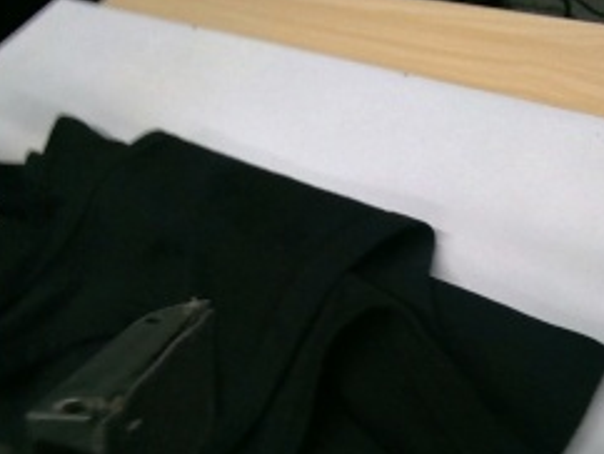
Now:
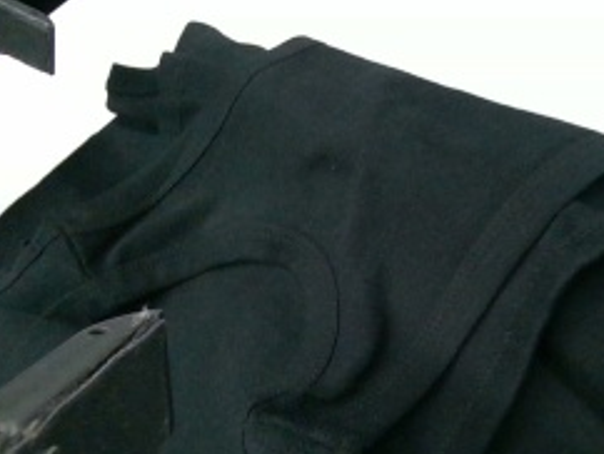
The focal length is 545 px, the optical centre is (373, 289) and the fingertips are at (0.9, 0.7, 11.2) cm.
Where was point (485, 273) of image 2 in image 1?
[285, 335]
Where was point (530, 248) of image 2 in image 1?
[317, 313]
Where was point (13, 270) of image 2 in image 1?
out of view
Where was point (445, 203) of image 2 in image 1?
[255, 279]
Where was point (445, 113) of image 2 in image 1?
[259, 201]
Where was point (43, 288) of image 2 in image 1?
out of view
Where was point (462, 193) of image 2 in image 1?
[268, 270]
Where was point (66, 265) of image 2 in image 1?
out of view
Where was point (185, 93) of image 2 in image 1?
[51, 187]
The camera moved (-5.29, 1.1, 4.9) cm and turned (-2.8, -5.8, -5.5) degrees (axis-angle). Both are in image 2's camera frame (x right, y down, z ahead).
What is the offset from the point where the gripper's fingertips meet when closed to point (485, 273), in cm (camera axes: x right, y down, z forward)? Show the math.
In image 1: (285, 335)
Lens distortion: small
With the camera's turn undone = (285, 335) rotated by (2.8, 5.8, 5.5) degrees = (338, 302)
Shift in x = 338 - 485 = -147 px
Pixels from centre = 338 - 373 = -35 px
Depth = (focal length * move right - pixels from centre * move ahead) / shift = (545 * (-5.29) - (-35) * 4.9) / (-147) = (-2883.05 - (-171.5)) / (-147) = -2711.55 / (-147) = 18.4 cm
Right of the camera = (x - centre x) * depth / focal length = (485 - 373) * 18.4 / 545 = 3.8 cm
Down from the camera = (y - centre y) * depth / focal length = (273 - 289) * 18.4 / 545 = -0.5 cm
Offset = (right, down, depth) - fingertips = (3.8, -0.5, 18.4) - (0.9, 0.7, 11.2) = (2.9, -1.2, 7.2) cm
Between the fingers? no
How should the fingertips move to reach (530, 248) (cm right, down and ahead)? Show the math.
In image 1: (317, 313)
Lens distortion: small
With the camera's turn undone = (317, 313) rotated by (2.8, 5.8, 5.5) degrees = (372, 284)
Shift in x = 372 - 530 = -158 px
Pixels from centre = 372 - 373 = -1 px
Depth = (focal length * move right - pixels from centre * move ahead) / shift = (545 * (-5.29) - (-1) * 4.9) / (-158) = (-2883.05 - (-4.9)) / (-158) = -2878.15 / (-158) = 18.2 cm
Right of the camera = (x - centre x) * depth / focal length = (530 - 373) * 18.2 / 545 = 5.2 cm
Down from the camera = (y - centre y) * depth / focal length = (248 - 289) * 18.2 / 545 = -1.4 cm
Offset = (right, down, depth) - fingertips = (5.2, -1.4, 18.2) - (0.9, 0.7, 11.2) = (4.3, -2.1, 7.0) cm
Between the fingers? no
